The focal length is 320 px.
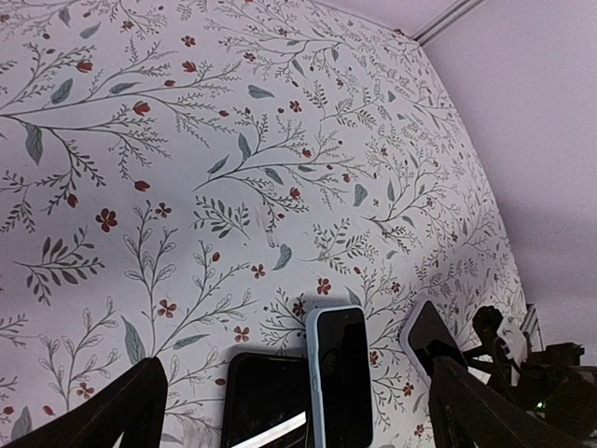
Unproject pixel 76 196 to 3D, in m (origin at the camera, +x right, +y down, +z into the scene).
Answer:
(-0.162, -0.017, 0.197)

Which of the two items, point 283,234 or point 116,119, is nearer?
point 116,119

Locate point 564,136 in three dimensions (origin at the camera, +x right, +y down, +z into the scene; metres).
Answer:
(0.570, -0.175, 0.489)

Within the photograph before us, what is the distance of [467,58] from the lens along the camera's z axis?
620 millimetres

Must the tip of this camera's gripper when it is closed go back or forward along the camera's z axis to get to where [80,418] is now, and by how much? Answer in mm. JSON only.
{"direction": "back", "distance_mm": 39}

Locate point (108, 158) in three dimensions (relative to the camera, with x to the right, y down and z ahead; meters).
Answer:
(-0.147, -0.048, 0.218)

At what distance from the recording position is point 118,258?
0.204 meters

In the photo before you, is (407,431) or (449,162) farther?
(449,162)

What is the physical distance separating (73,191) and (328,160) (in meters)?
0.256

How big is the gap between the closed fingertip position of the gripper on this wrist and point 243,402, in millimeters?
148

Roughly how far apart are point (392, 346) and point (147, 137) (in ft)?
1.049

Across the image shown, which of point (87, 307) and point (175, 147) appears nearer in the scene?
point (87, 307)

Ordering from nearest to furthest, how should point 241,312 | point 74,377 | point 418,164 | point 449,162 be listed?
point 74,377 → point 241,312 → point 418,164 → point 449,162

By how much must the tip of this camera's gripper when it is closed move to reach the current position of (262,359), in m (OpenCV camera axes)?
(-0.026, 0.056, 0.134)

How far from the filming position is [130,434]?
0.075 m

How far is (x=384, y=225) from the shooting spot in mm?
367

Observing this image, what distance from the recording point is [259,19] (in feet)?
1.200

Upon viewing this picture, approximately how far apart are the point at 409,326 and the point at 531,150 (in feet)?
1.723

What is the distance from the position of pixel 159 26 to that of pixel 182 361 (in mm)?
325

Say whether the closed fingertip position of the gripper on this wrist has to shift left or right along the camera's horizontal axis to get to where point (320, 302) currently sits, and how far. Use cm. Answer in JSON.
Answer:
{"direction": "right", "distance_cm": 2.3}

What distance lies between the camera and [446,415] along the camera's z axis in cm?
8.0

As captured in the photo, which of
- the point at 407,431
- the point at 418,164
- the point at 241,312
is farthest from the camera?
the point at 418,164

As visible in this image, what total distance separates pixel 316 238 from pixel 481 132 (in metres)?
0.581

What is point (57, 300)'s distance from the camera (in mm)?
170

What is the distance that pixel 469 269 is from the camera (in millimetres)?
458

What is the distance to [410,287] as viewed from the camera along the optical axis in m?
0.362

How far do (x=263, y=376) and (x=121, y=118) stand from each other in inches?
9.44
